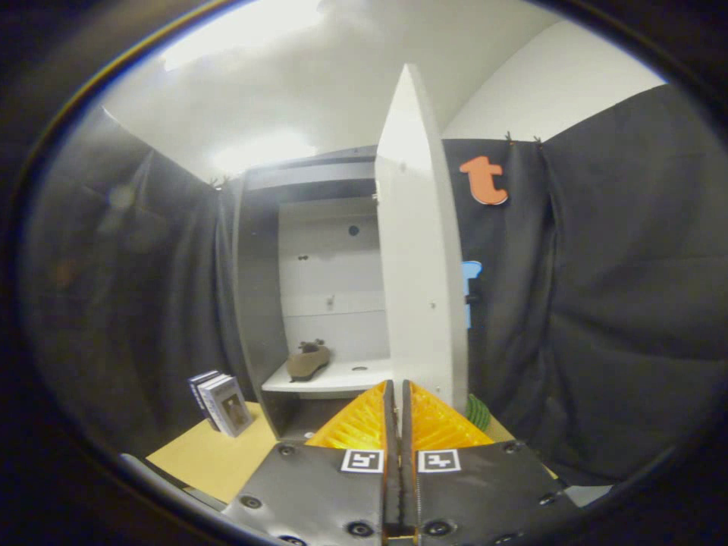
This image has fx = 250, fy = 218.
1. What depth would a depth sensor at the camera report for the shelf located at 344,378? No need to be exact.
576 millimetres
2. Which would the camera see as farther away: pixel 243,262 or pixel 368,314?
Pixel 368,314
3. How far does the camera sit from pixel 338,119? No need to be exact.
1903 millimetres
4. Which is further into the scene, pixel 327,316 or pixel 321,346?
Pixel 327,316
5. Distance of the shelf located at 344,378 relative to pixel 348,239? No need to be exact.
524 millimetres
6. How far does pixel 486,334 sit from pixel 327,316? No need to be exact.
660 millimetres
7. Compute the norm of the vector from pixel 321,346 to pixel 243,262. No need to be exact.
355 millimetres
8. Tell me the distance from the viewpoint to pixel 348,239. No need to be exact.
866 millimetres
